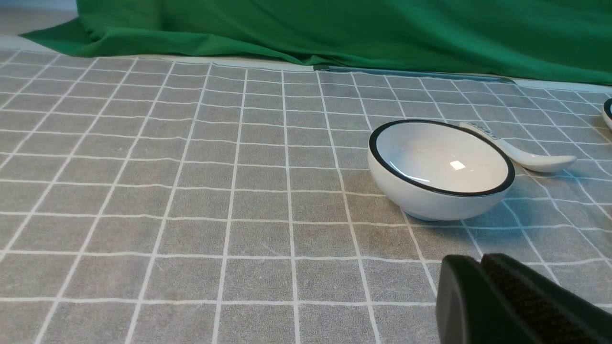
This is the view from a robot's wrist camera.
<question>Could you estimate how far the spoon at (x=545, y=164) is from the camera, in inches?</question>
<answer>16.5 in.</answer>
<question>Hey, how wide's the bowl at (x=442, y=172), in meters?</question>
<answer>0.110 m.</answer>
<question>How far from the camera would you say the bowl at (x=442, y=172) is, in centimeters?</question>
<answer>37.3 cm.</answer>
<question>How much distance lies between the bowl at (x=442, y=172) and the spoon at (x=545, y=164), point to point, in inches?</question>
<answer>4.8 in.</answer>
